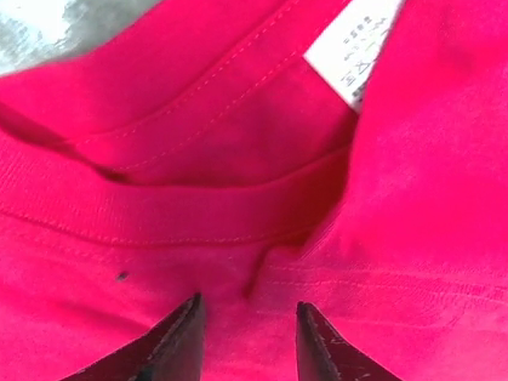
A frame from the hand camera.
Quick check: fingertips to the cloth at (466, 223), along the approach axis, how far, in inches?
0.7in.
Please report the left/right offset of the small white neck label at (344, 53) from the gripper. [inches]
Right 0.9in.
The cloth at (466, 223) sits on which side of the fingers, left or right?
Right.
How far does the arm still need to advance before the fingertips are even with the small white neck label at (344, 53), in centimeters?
2.7cm.
